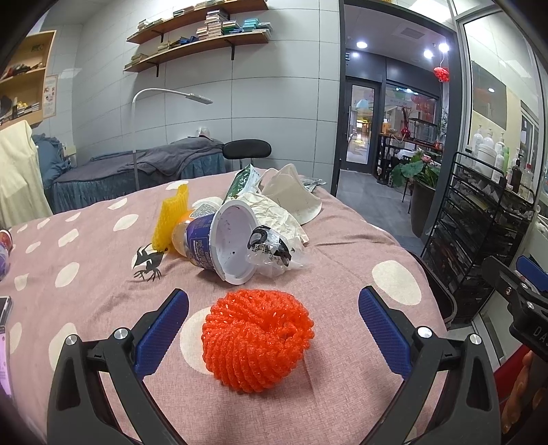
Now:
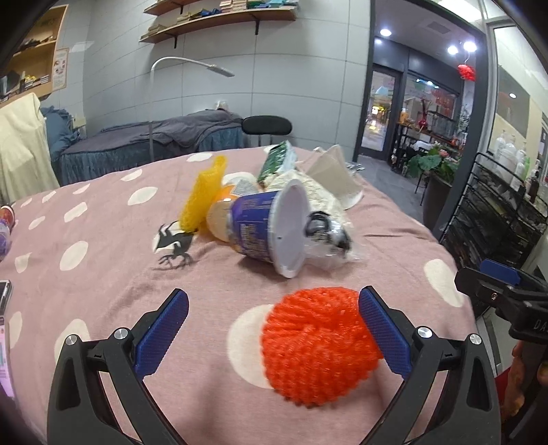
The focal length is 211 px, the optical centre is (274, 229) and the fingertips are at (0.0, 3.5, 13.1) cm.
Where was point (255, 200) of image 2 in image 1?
[203, 220]
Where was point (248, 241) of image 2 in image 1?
[198, 254]
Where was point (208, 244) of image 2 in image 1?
[175, 260]
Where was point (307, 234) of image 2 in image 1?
[249, 246]
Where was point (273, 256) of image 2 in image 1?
[216, 265]
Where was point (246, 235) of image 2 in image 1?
[196, 250]
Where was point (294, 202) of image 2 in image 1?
[242, 220]
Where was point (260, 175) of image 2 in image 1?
[225, 199]
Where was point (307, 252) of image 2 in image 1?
[249, 262]
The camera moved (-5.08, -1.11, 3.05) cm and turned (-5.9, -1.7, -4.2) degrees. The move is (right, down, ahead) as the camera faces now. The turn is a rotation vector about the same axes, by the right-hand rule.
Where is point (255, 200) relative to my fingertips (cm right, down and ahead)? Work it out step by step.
In image 1: (203, 220)
Lens distortion: too large to triangulate
Depth by eye ≈ 18.5 cm
Right of the camera = (x - centre x) * depth / focal length = (255 - 274) * 18.5 / 211 = -1.7 cm
Down from the camera = (y - centre y) * depth / focal length = (200 - 229) * 18.5 / 211 = -2.5 cm
From the fingertips = (right, down, depth) - fingertips = (-1.7, -2.5, 18.5) - (0.0, 3.5, 13.1) = (-1.7, -6.0, 5.4) cm
Between the fingers? no
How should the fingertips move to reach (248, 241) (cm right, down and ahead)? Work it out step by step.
In image 1: (198, 254)
Lens distortion: too large to triangulate
Depth by eye ≈ 18.2 cm
Right of the camera = (x - centre x) * depth / focal length = (248 - 274) * 18.2 / 211 = -2.2 cm
Down from the camera = (y - centre y) * depth / focal length = (241 - 229) * 18.2 / 211 = 1.0 cm
From the fingertips = (right, down, depth) - fingertips = (-2.2, 1.0, 18.2) - (0.0, 3.5, 13.1) = (-2.2, -2.5, 5.1) cm
Between the fingers? no
